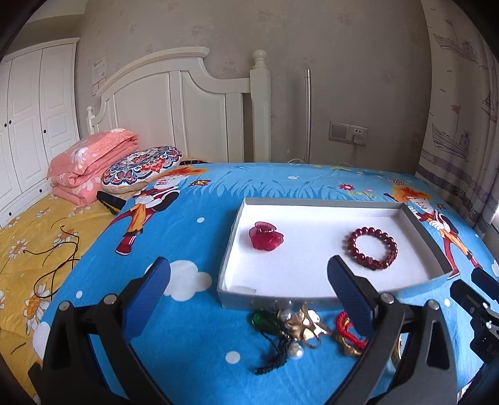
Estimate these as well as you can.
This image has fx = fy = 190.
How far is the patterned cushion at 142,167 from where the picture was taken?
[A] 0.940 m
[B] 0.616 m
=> [B] 0.616 m
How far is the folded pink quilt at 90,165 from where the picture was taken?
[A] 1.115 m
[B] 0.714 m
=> [B] 0.714 m
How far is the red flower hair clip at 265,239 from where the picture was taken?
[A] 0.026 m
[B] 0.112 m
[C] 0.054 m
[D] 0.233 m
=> [D] 0.233 m
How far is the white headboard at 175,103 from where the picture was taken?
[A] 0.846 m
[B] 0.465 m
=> [A] 0.846 m
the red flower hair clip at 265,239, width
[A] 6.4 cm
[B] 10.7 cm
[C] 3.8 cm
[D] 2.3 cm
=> [C] 3.8 cm
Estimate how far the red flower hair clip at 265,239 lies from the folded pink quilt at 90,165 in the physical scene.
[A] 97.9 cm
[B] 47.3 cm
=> [A] 97.9 cm
